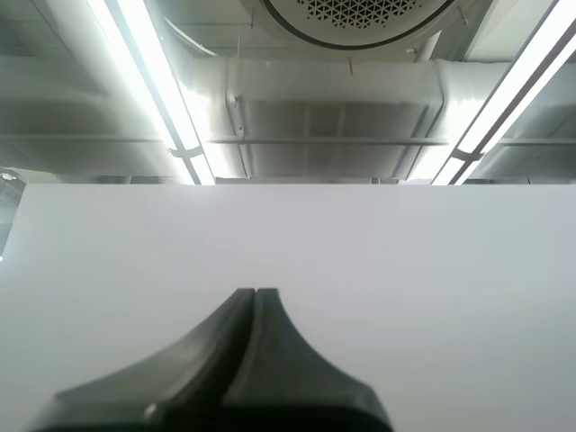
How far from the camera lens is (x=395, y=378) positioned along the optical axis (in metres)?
0.50

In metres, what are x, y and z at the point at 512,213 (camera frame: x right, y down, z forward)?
(0.381, -0.002, 0.606)

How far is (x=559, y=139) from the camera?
212.7cm

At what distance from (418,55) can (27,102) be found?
225.9 cm

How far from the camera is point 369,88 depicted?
6.373ft

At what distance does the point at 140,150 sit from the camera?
7.703 ft

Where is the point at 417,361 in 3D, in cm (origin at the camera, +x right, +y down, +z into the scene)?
(18.0, 21.5, 50.9)

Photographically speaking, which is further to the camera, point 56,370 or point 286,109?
point 286,109

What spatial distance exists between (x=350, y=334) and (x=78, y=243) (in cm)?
49.4

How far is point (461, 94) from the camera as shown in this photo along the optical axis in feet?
6.28

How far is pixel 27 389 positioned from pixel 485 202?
0.79 meters

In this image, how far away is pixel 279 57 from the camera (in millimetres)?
2061

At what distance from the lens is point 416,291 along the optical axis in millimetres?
549

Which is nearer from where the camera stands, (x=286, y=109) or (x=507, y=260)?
(x=507, y=260)

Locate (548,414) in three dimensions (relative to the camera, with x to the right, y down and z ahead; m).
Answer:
(0.353, 0.277, 0.482)

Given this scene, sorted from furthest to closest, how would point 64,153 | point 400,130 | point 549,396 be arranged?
1. point 64,153
2. point 400,130
3. point 549,396

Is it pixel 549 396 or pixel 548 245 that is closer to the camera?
pixel 549 396

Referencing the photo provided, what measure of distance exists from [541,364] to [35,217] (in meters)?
0.88

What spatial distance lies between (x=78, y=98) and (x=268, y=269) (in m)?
1.98

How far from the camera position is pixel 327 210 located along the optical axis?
0.61 m

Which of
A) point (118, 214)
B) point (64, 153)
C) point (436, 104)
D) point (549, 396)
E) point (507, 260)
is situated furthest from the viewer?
point (64, 153)

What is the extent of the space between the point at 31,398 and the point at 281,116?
5.926ft

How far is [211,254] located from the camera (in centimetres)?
58.3
